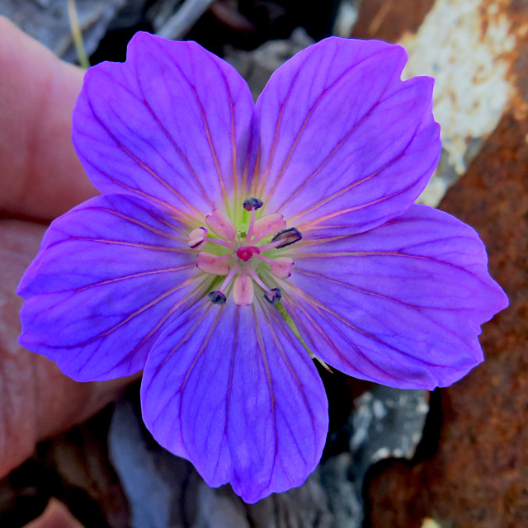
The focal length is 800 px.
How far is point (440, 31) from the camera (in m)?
0.086
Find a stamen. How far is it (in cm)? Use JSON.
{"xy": [279, 266], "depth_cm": 6.5}
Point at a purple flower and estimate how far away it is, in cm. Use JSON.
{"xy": [256, 251], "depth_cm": 6.4}
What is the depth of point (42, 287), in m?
0.055
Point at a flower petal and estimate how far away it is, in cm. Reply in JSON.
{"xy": [397, 299], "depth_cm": 6.1}
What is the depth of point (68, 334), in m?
0.057
